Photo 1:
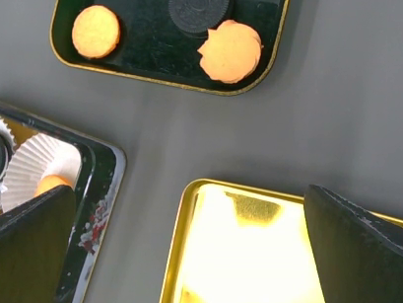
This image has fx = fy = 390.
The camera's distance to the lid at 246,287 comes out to 26.2cm.
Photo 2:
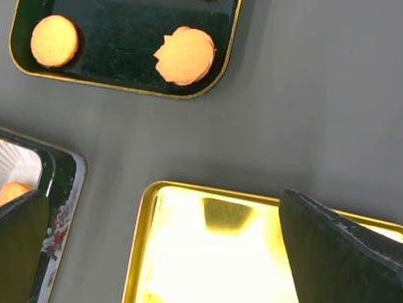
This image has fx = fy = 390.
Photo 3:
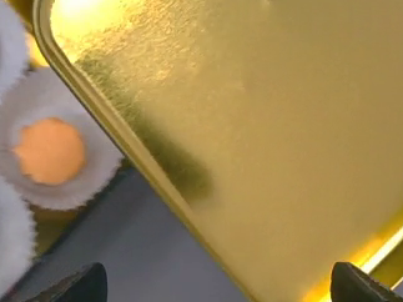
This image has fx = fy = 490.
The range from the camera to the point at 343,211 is 19.8cm.
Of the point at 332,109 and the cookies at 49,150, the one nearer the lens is the point at 332,109.
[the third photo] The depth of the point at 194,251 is 34.5cm.
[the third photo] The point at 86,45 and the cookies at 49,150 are 17.9cm apart.
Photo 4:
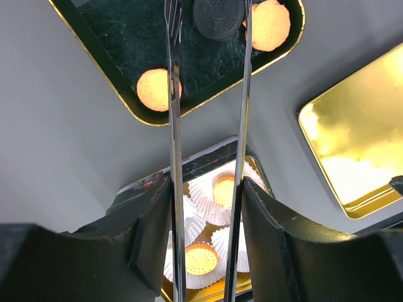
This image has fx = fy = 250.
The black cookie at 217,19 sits 21.6cm from the camera.
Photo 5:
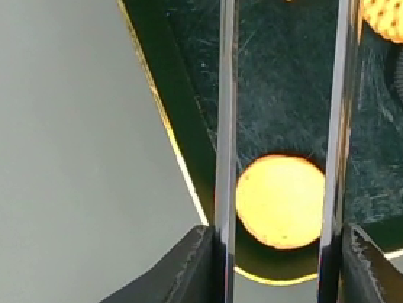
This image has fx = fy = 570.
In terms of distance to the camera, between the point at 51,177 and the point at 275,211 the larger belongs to the point at 51,177.
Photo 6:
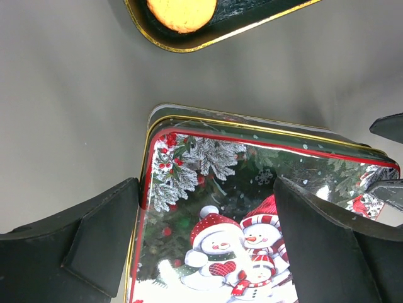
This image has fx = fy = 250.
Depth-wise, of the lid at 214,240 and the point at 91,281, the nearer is the point at 91,281.
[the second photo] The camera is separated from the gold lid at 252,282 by 26.3cm.
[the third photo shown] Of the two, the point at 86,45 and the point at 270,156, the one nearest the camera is the point at 86,45.
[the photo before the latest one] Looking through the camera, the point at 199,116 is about 25.5cm away.
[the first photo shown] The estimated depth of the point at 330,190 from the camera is 24.8cm.
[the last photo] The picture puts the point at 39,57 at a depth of 15.8cm.
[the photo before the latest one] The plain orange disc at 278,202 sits 24.4cm from the camera.
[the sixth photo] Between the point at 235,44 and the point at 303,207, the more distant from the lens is the point at 235,44.
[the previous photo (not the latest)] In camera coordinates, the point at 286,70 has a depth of 24.2cm.
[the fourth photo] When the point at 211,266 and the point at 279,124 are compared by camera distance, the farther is the point at 211,266.
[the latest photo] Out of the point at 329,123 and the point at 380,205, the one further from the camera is the point at 329,123.
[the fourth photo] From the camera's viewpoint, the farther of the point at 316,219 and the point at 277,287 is the point at 316,219.
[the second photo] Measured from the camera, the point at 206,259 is 27.2cm away.
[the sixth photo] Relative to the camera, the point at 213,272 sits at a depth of 17.1cm.
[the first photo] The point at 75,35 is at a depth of 30.7cm.
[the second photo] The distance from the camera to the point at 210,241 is 27.2cm.
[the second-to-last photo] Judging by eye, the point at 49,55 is 27.7cm from the camera.
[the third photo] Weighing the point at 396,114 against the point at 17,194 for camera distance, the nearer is the point at 396,114.
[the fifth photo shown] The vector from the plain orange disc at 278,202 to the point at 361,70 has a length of 6.6cm.
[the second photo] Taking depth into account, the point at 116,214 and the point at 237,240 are 9.2cm apart.
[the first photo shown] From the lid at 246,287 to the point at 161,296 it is 6.2cm.
